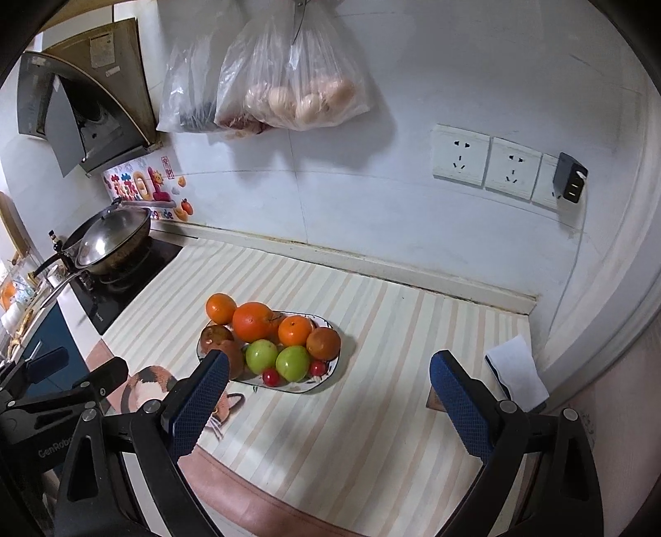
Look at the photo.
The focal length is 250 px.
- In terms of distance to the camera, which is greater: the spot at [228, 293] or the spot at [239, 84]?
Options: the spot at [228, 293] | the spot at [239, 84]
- the spot at [228, 293]
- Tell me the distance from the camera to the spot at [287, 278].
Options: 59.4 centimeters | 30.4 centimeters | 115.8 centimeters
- 59.4 centimeters
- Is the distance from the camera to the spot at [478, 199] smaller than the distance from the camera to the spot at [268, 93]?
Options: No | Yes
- No
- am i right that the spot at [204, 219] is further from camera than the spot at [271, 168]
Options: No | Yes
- Yes
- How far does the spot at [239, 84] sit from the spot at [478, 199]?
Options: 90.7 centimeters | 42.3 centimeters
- 42.3 centimeters
